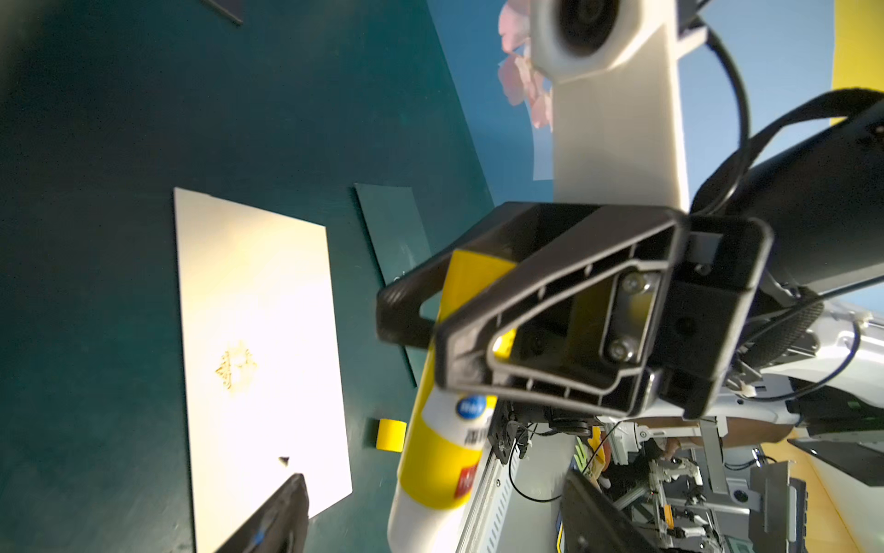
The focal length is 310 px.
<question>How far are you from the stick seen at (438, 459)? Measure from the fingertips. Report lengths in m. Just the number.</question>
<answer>0.003</answer>
